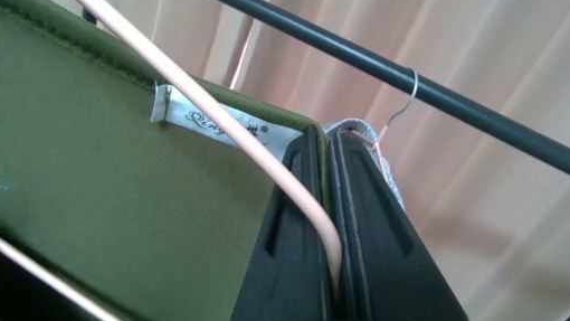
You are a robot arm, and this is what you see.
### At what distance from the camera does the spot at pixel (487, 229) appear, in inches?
26.3 in.

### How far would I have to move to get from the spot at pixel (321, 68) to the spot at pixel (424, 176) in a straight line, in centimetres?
27.8 cm.

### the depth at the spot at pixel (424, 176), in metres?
0.672 m.

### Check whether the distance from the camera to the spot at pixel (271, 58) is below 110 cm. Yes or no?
Yes.

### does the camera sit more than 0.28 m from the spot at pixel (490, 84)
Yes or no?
Yes.

